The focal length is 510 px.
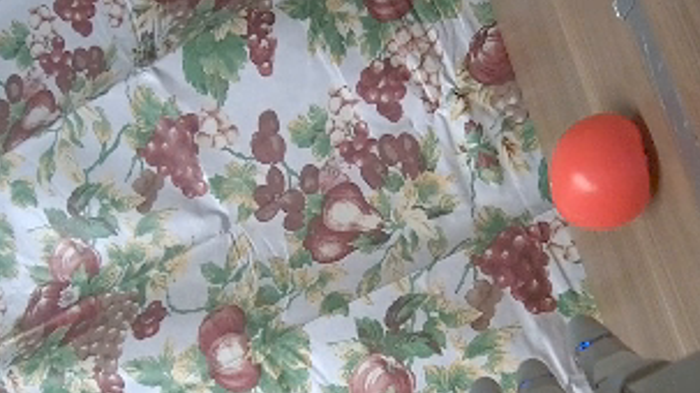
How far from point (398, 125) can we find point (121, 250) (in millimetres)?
363

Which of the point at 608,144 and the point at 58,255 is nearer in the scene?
the point at 608,144

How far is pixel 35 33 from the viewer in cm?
73.4

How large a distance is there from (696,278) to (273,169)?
0.458 meters

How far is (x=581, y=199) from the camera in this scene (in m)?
0.279

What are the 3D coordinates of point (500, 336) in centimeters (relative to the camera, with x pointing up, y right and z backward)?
(-12.6, 14.9, -48.0)

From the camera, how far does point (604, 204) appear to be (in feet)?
0.890

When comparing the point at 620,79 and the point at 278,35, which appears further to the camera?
the point at 278,35

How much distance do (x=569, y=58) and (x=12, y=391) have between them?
662 mm

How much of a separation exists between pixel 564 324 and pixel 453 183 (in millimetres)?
181

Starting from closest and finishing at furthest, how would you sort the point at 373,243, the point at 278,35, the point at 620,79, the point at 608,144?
the point at 608,144 → the point at 620,79 → the point at 373,243 → the point at 278,35

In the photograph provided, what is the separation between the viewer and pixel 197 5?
696 mm

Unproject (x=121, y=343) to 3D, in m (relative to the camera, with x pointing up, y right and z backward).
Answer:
(-0.152, -0.252, -0.568)

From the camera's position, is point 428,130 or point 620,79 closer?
point 620,79

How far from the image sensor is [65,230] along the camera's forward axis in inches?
25.85

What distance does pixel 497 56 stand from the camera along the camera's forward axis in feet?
1.895

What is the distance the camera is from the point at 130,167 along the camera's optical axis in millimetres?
653

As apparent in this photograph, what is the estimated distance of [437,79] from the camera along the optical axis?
0.588m

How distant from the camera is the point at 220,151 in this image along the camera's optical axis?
63.9 cm

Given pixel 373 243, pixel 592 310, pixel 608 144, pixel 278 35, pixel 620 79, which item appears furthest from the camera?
pixel 278 35

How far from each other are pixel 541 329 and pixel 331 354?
0.693 ft

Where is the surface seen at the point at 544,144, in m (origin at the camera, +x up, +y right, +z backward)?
(0.046, 0.199, -0.527)

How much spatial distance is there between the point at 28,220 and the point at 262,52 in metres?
0.345
